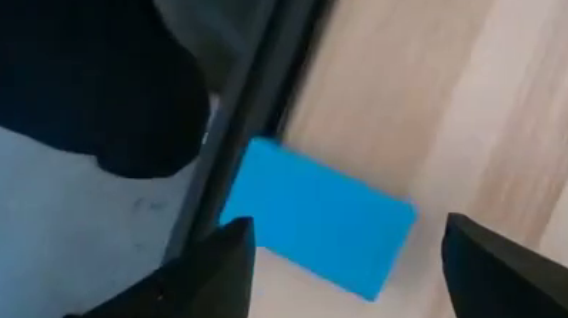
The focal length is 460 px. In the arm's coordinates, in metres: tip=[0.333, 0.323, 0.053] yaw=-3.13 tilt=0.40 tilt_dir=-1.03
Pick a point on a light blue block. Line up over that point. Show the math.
Light blue block: at (331, 224)
Spot straight below the gripper: (370, 210)
Offset right in the image ≈ -0.013 m
Offset up in the image ≈ -0.005 m
Image right, in the arm's axes = (cos(yaw), sin(yaw)) = (cos(-3.13), sin(-3.13)) = (-1.000, -0.012)
Image up, in the arm's axes = (-sin(yaw), cos(yaw)) = (0.012, -1.000)
Move = offset right × image right + offset up × image up = -0.013 × (-1.000, -0.012) + (-0.005) × (0.012, -1.000) = (0.013, 0.005) m
Target = tip + move = (0.333, 0.323) + (0.013, 0.005) = (0.346, 0.328) m
Distance to move = √(0.013² + 0.005²) = 0.014 m
Lined up before the move (within 0.02 m)? 0.014 < 0.02, so yes
